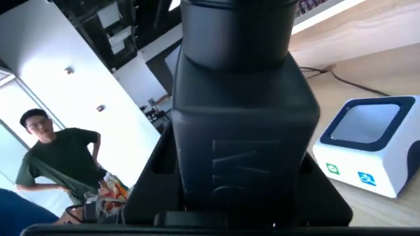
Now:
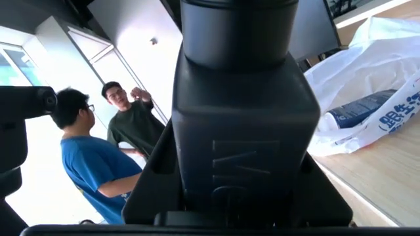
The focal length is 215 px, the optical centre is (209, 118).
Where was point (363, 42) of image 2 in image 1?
hidden
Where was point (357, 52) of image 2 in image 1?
hidden
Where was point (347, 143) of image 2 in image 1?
hidden
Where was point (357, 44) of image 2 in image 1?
hidden
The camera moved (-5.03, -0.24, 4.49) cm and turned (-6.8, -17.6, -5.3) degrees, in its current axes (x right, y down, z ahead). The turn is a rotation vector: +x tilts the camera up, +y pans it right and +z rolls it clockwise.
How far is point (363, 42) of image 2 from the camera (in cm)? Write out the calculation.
Match in image 1: hidden, so can't triangulate
Depth ≈ 42.7 cm
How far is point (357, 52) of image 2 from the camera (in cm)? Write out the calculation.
Match in image 1: hidden, so can't triangulate
Depth ≈ 45.0 cm
